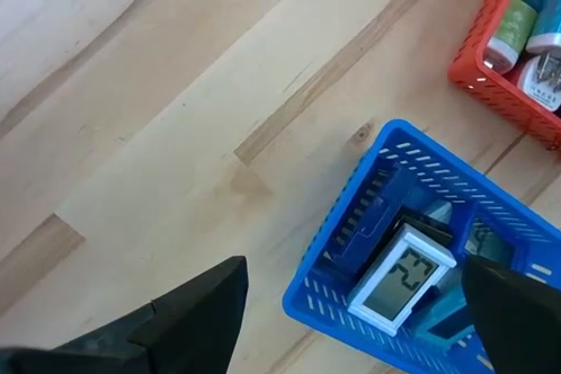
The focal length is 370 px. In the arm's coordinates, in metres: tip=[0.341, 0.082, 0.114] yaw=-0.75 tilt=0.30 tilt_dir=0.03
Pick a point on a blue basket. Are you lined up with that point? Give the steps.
Blue basket: pixel (349, 242)
Going straight down, the gripper lands at: (297, 208)
Offset right in the image ~ 0.020 m
Offset up in the image ~ -0.011 m
Image right, in the arm's axes = (cos(yaw), sin(yaw)) = (cos(-0.75), sin(-0.75)) = (0.732, -0.682)
Image up, in the arm's axes = (-sin(yaw), cos(yaw)) = (0.682, 0.732)
Move = offset right * image right + offset up * image up = 0.020 * (0.732, -0.682) + (-0.011) * (0.682, 0.732) = (0.007, -0.022) m
Target = tip + move = (0.341, 0.082) + (0.007, -0.022) = (0.348, 0.060) m
Length of the move = sqrt(0.007**2 + (-0.022)**2) = 0.023 m
Lined up (within 0.02 m)? 0.023 >= 0.02, so no
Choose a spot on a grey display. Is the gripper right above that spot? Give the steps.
Grey display: pixel (402, 276)
Going straight down, the gripper lands at: (297, 208)
Offset right in the image ~ 0.057 m
Offset up in the image ~ -0.037 m
Image right, in the arm's axes = (cos(yaw), sin(yaw)) = (cos(-0.75), sin(-0.75)) = (0.732, -0.682)
Image up, in the arm's axes = (-sin(yaw), cos(yaw)) = (0.682, 0.732)
Move = offset right * image right + offset up * image up = 0.057 * (0.732, -0.682) + (-0.037) * (0.682, 0.732) = (0.016, -0.066) m
Target = tip + move = (0.341, 0.082) + (0.016, -0.066) = (0.357, 0.016) m
Length of the move = sqrt(0.016**2 + (-0.066)**2) = 0.068 m
Lined up (within 0.02 m)? 0.068 >= 0.02, so no
